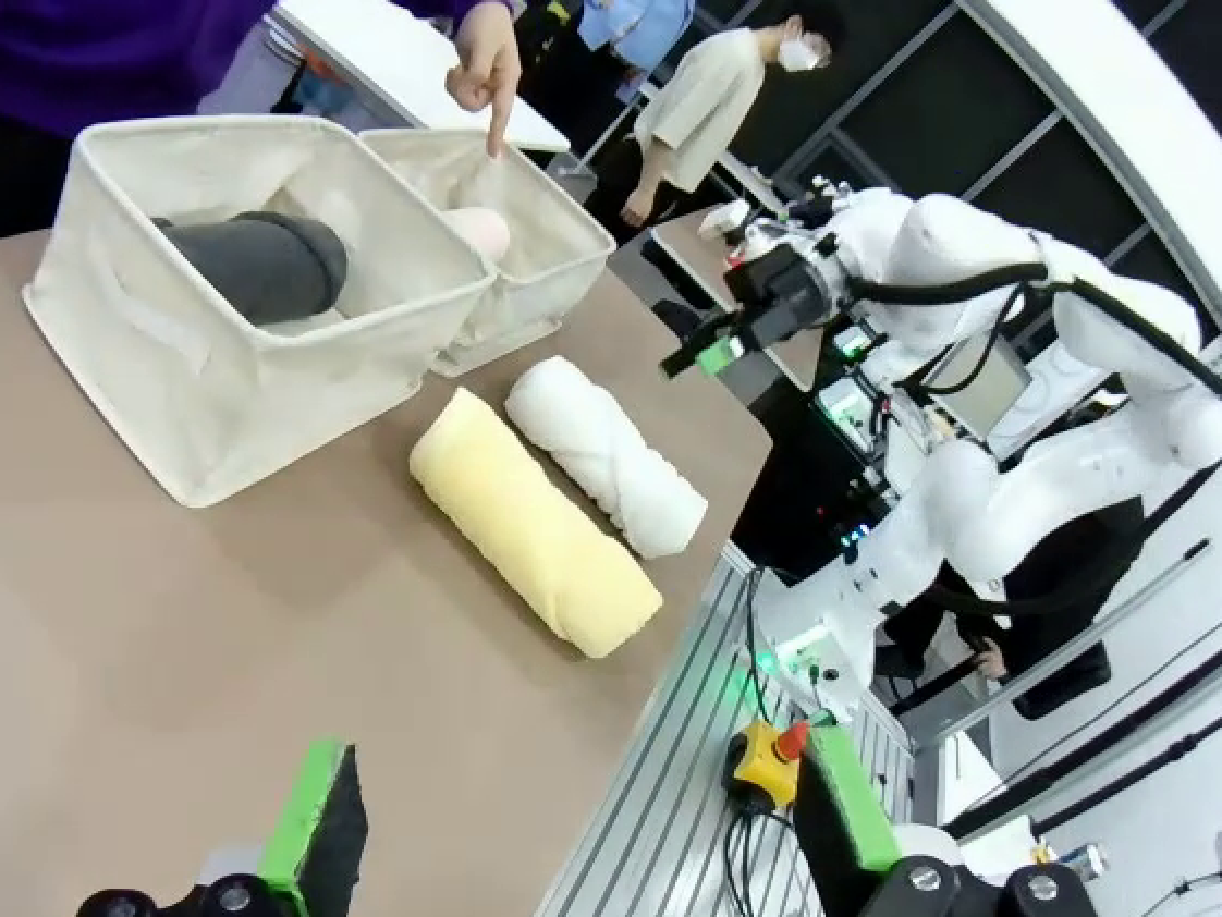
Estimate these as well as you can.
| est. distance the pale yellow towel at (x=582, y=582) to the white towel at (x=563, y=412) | 20 cm |
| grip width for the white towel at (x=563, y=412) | 7 cm |
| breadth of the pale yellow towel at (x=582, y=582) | 7 cm |
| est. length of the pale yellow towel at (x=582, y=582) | 21 cm |
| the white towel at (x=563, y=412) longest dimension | 21 cm |
